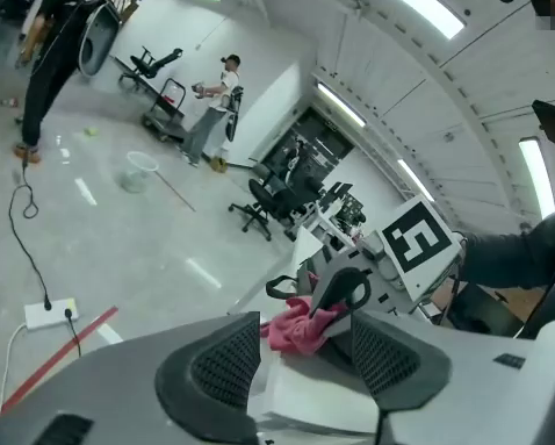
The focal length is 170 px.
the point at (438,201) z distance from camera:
3.1 m
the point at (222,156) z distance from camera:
3.2 m
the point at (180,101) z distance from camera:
2.1 m
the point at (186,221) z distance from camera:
1.6 m
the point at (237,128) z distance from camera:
3.0 m
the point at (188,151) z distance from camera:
2.6 m
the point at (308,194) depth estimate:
2.4 m
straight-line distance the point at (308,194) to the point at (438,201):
3.4 m
